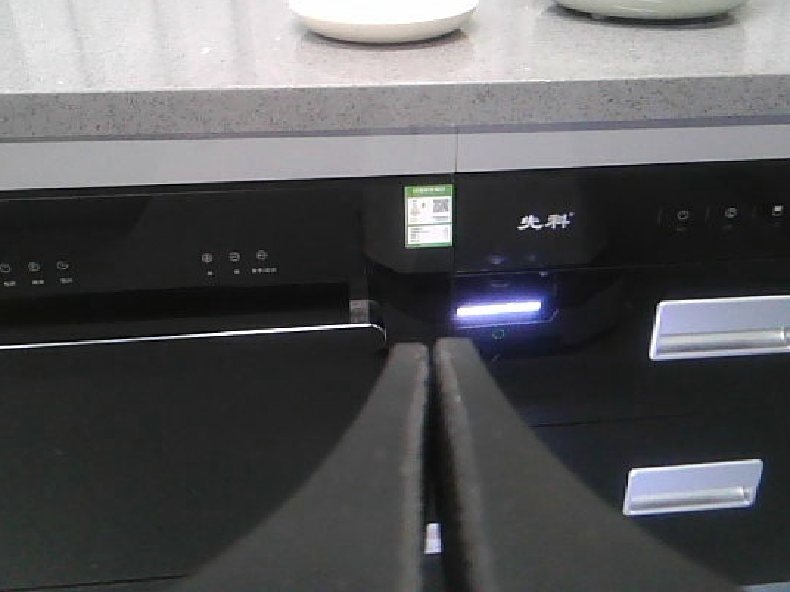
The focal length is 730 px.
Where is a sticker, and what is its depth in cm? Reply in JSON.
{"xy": [431, 202], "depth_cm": 66.9}
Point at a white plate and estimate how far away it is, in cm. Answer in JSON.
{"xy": [426, 21], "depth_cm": 68.7}
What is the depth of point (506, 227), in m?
0.689
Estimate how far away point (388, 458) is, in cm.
8.3
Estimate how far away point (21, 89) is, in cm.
58.8
